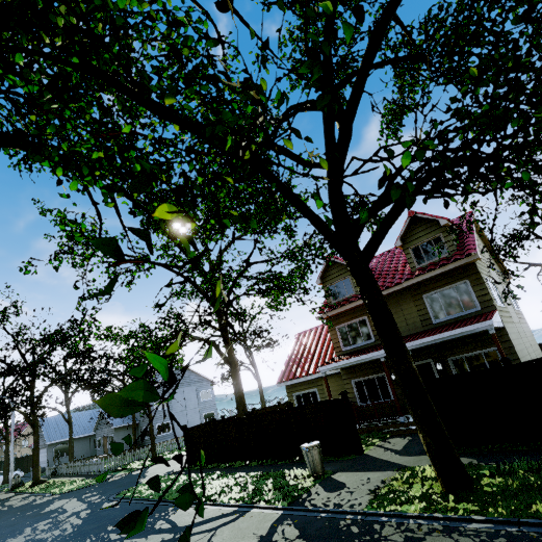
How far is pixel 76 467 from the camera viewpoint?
2891 centimetres

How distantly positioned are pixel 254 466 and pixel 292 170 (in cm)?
1435

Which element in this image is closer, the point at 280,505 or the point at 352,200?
the point at 280,505

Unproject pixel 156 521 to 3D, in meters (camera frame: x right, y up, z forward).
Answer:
(-3.51, -7.71, 9.76)

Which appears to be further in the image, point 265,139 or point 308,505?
point 265,139

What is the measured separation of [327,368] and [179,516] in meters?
9.28

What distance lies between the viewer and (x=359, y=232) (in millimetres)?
7787

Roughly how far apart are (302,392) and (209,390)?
29.9m

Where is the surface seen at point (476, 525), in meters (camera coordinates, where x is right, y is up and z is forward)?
(3.53, -4.38, 5.61)

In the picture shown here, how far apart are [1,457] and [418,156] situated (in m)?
96.8

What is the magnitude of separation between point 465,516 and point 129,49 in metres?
8.59

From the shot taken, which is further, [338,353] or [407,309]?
[338,353]

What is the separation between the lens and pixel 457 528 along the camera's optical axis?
5.64 m

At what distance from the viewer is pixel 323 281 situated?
65.1ft

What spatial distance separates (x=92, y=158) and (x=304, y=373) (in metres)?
18.0

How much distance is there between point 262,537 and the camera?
6.96 m

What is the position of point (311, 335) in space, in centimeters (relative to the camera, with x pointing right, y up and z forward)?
(288, -465, 2369)

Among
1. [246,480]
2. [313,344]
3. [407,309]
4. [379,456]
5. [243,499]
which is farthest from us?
[313,344]

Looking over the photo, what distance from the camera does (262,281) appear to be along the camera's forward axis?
2230 centimetres

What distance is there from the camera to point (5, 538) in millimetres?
11782

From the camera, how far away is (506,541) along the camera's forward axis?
16.3ft

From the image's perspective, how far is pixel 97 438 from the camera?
140 ft

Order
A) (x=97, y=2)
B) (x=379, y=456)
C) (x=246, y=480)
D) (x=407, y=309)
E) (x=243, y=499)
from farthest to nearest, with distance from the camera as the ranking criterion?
(x=407, y=309) → (x=246, y=480) → (x=379, y=456) → (x=243, y=499) → (x=97, y=2)
